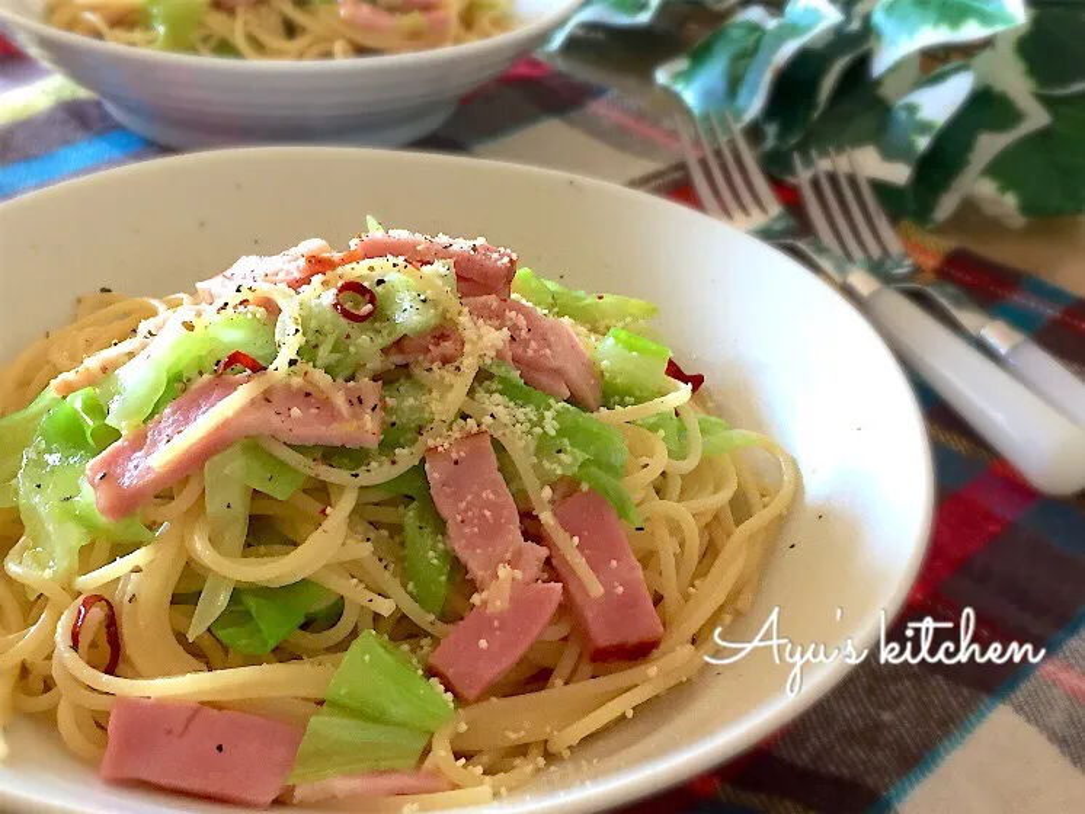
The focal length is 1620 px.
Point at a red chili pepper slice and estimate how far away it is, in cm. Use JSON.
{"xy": [109, 628], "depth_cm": 31.3}
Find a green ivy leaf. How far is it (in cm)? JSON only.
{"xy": [976, 137], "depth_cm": 47.9}
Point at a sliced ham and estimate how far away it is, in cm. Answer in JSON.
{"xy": [255, 417], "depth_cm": 30.8}
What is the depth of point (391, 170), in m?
0.399
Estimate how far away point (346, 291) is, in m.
0.322
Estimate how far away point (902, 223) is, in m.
0.484
